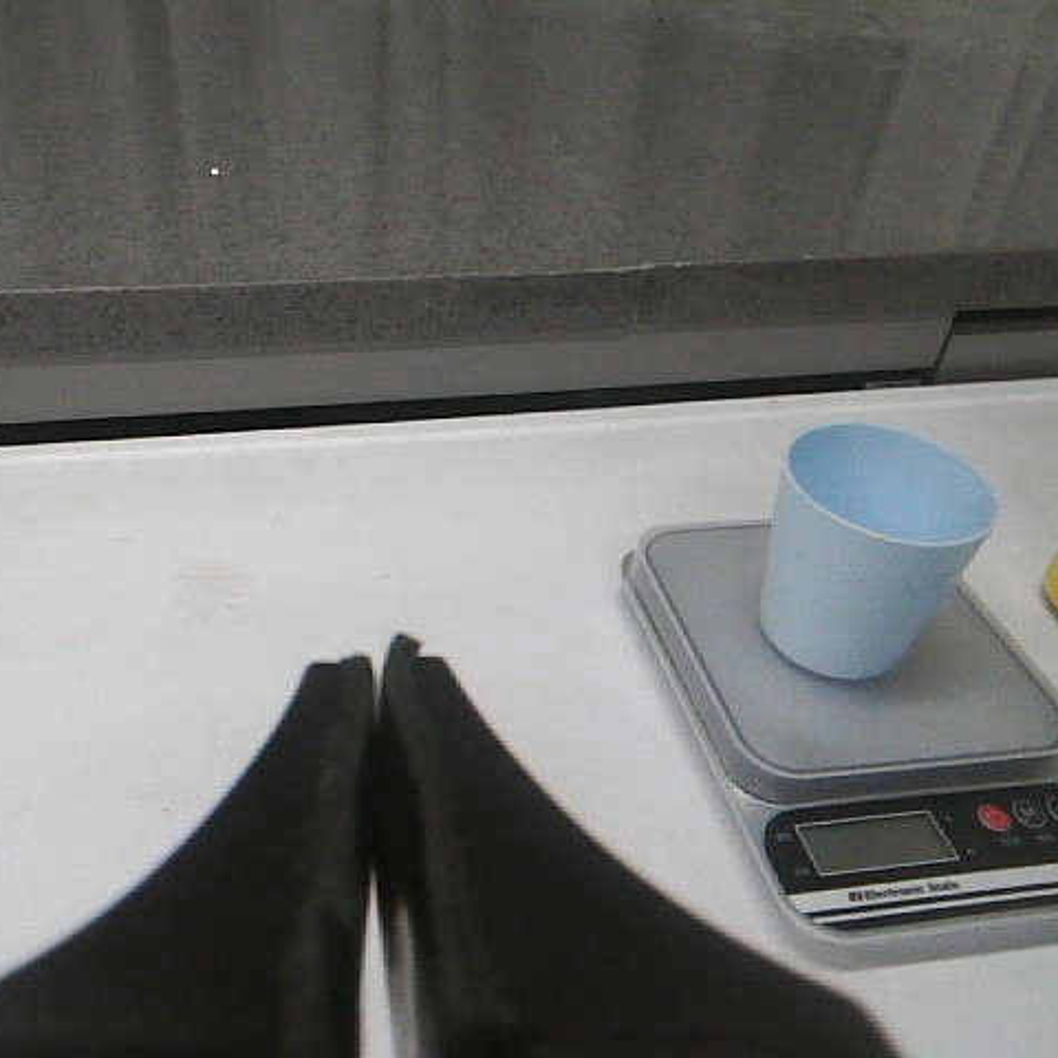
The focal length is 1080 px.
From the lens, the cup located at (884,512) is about 43.7cm away.
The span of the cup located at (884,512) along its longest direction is 10.0cm.
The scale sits 40.8cm from the camera.
